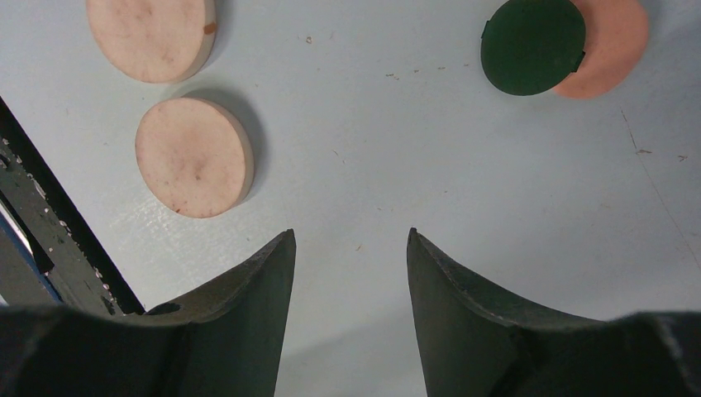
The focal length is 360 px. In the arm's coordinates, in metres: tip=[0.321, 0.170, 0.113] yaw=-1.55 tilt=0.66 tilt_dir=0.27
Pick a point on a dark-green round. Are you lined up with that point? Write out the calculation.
Dark-green round: at (534, 33)
Going straight down, the gripper lands at: (378, 187)
Offset right in the image ~ 0.083 m
Offset up in the image ~ 0.091 m
Image right, in the arm's axes = (cos(yaw), sin(yaw)) = (cos(-1.55), sin(-1.55)) = (0.021, -1.000)
Image up, in the arm's axes = (-sin(yaw), cos(yaw)) = (1.000, 0.021)
Move = offset right * image right + offset up * image up = 0.083 * (0.021, -1.000) + 0.091 * (1.000, 0.021) = (0.093, -0.081) m
Target = tip + move = (0.321, 0.170) + (0.093, -0.081) = (0.414, 0.089) m
Distance to move = sqrt(0.093**2 + (-0.081)**2) = 0.123 m
Lined up (within 0.02 m)? 0.123 >= 0.02, so no
